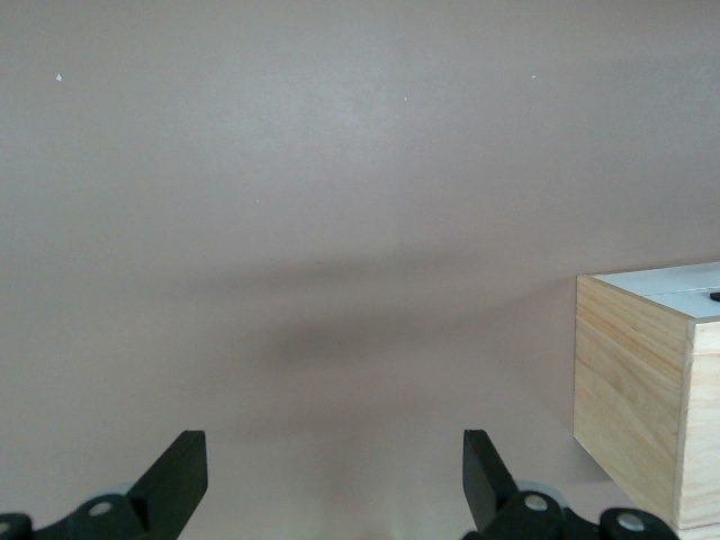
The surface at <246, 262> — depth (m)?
That's 0.559 m.

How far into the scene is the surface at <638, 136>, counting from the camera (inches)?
22.0 in from the camera.

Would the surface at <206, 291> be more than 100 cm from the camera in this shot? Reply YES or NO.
NO

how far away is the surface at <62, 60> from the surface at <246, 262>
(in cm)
~30.5 cm

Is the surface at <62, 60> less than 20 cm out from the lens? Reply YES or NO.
NO

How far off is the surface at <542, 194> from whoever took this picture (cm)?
Estimated at 56.7 cm.

